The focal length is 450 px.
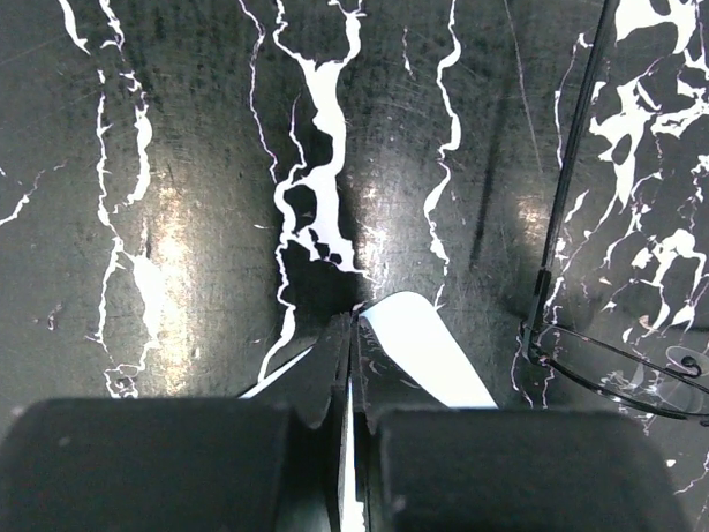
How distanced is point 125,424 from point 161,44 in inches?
4.55

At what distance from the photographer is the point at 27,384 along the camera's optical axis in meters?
0.14

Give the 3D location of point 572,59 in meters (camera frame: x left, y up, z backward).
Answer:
(-0.066, 0.063, -0.135)

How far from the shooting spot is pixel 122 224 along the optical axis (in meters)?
0.13

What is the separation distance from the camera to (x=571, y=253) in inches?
6.14

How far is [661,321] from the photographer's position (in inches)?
6.73

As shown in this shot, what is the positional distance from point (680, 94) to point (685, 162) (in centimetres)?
2.3

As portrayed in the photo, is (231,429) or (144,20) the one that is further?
(144,20)

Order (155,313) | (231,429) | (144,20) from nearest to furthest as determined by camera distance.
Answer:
(231,429)
(144,20)
(155,313)

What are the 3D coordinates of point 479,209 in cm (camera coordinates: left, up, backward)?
(-4.0, 1.8, -14.6)

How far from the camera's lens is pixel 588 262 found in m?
0.16

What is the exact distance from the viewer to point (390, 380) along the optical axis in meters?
0.09

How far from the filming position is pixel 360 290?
0.15m

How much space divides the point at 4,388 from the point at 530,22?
0.20 meters

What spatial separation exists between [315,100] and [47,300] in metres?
0.10

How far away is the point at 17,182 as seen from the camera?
12.4 centimetres

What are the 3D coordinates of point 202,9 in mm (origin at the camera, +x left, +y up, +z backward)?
(40, 67, -117)

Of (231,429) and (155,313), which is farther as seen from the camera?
(155,313)

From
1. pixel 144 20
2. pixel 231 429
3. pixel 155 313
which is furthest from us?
pixel 155 313

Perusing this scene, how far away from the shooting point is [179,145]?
0.13m

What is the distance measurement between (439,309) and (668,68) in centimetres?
10.5

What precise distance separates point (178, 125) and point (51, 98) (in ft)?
0.11
